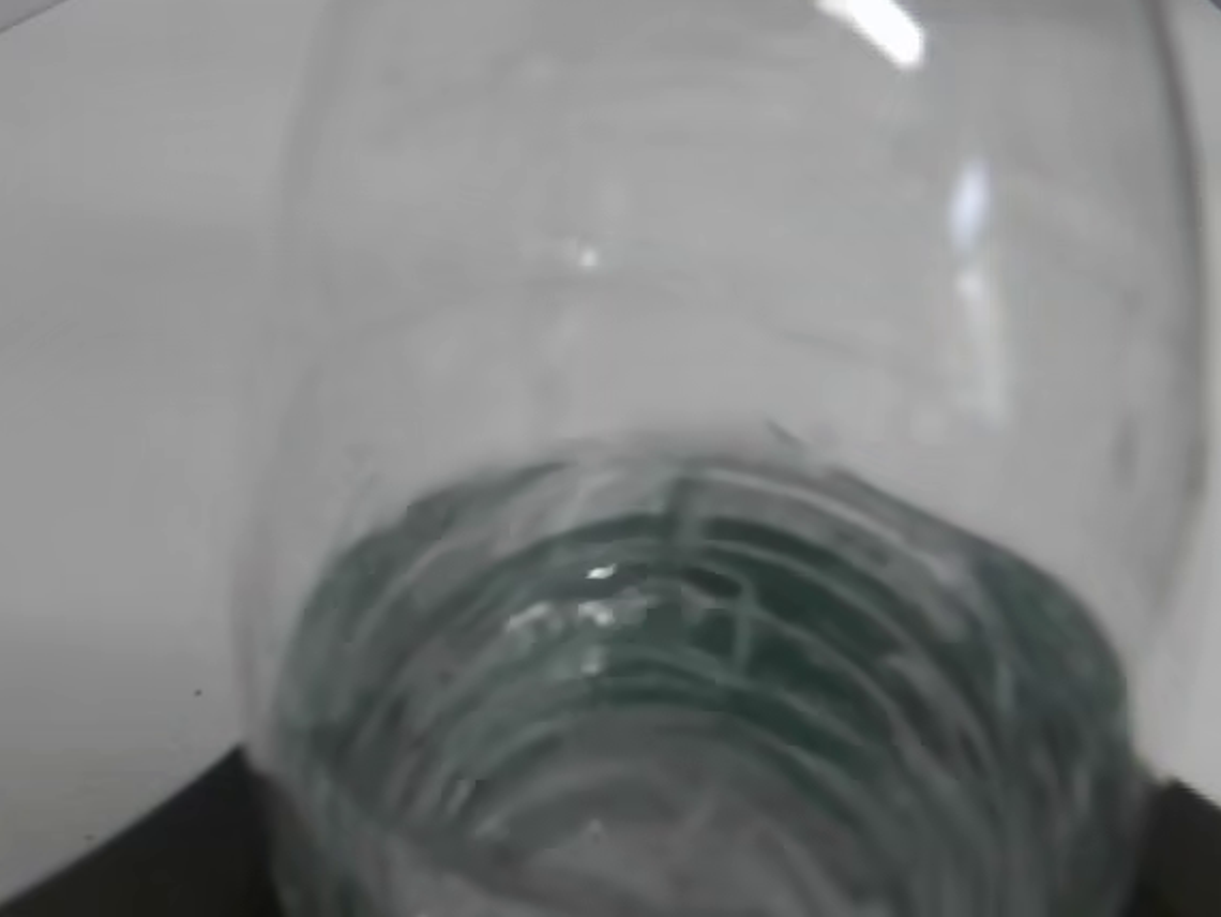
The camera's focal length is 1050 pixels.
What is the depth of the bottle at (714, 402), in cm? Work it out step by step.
True size ≈ 22.7 cm
Opposite edges: (264, 402), (1200, 402)
Apparent size = 1200 − 264 = 936 px
Depth = focal length × true size / apparent size = 1050 × 22.7 / 936 = 25.5 cm
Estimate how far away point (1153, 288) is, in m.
0.295
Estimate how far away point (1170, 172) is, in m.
0.353
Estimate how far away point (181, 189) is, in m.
0.359
